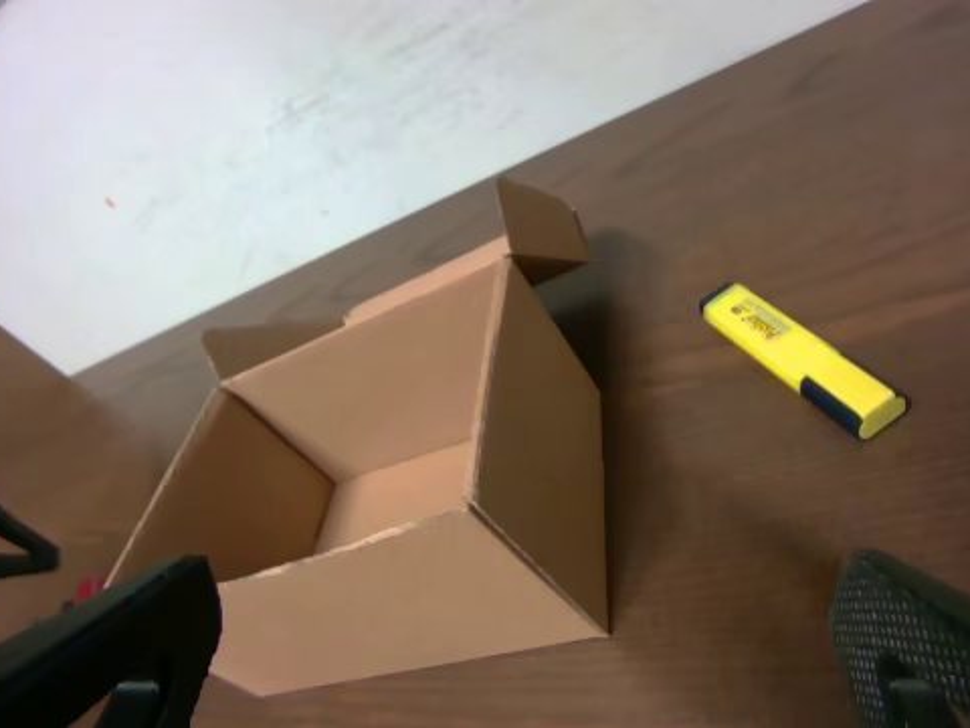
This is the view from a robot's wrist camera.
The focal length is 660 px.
Input: Along the gripper's axis, how far is the box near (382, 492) ahead of the jaws? Tell me briefly.
Output: 9.9 inches or so.
Input: What's the depth to the yellow marker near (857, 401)? Tell me briefly.
Output: The yellow marker sits about 9.8 inches away.
Input: which way to nudge the arm for the box, left or right
Tell me briefly.
Output: The box? left.
Input: Before grasping the yellow marker, should you move the gripper right? (Y/N)
Output: Y.
